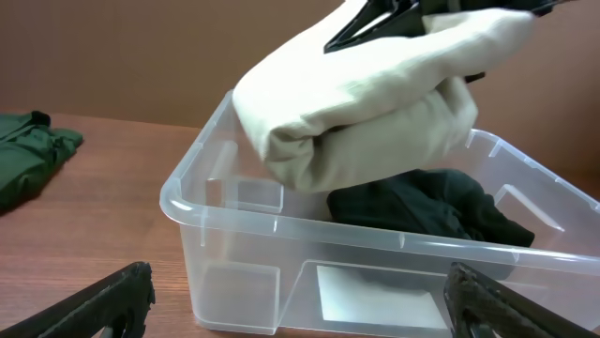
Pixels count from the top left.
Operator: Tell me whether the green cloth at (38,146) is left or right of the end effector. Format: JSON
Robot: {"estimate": "left"}
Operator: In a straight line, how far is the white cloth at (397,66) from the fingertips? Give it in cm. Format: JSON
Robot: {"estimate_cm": 11.5}
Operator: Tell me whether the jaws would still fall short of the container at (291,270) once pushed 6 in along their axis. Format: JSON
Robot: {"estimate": false}
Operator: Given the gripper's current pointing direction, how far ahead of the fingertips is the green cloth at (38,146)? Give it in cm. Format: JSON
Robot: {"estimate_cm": 28.1}
